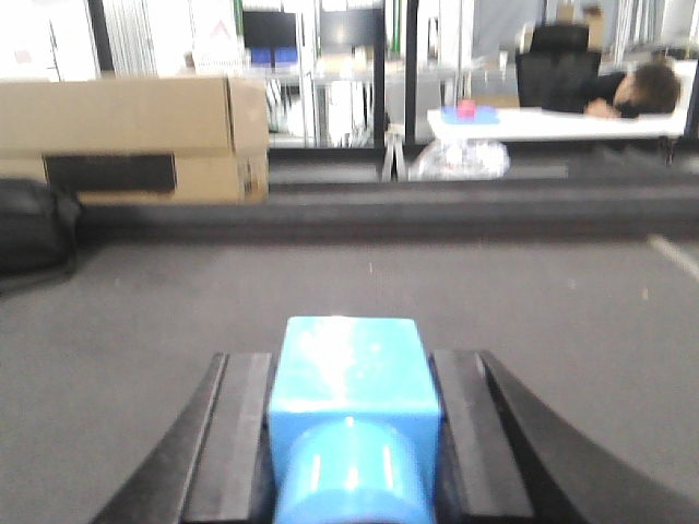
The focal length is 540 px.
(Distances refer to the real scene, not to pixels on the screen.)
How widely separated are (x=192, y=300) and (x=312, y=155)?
105.3 centimetres

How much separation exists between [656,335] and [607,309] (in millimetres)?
72

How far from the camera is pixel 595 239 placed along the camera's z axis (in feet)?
3.021

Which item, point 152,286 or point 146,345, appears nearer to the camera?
point 146,345

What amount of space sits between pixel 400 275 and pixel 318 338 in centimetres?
72.3

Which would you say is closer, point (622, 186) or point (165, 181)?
point (165, 181)

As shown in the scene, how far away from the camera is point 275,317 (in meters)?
0.726

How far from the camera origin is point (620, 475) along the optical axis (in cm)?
7.3

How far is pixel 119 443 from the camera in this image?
518 mm

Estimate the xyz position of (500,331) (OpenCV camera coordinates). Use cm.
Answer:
(18.8, 10.8, 67.2)

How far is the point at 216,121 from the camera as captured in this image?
3.037ft

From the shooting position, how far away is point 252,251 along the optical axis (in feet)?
3.069

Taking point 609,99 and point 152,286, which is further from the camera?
point 609,99

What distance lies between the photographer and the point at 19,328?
728 mm

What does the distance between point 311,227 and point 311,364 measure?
33.73 inches

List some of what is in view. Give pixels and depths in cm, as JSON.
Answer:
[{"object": "blue block", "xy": [351, 367], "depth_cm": 10.1}]

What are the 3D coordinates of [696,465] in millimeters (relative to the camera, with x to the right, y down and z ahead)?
(297, 190, 465)

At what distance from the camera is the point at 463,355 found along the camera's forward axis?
107 mm
